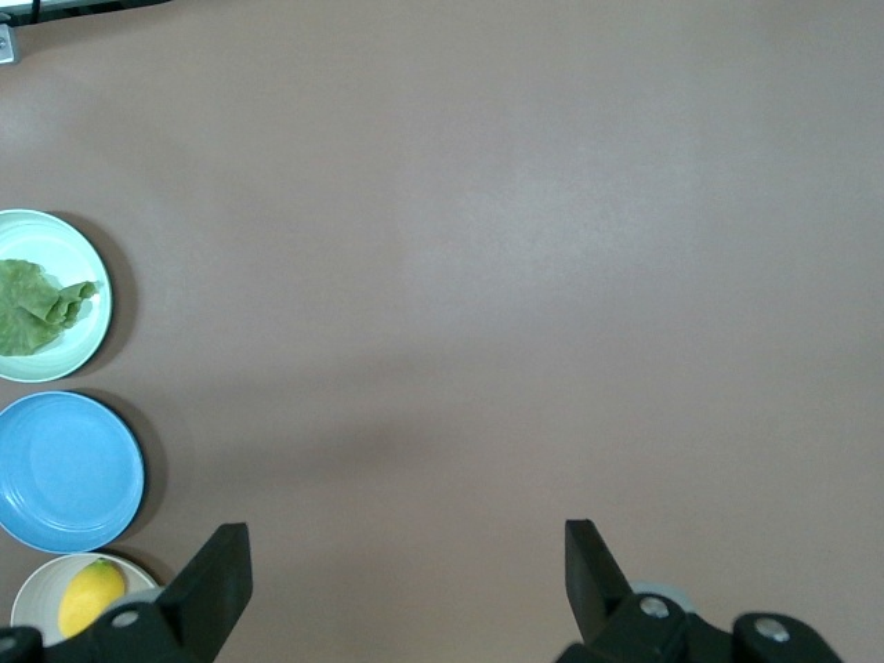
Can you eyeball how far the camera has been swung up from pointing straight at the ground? 6 deg
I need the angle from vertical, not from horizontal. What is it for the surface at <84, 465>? 89 deg
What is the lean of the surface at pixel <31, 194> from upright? 90 deg
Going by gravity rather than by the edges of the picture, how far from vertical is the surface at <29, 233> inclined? 82 deg
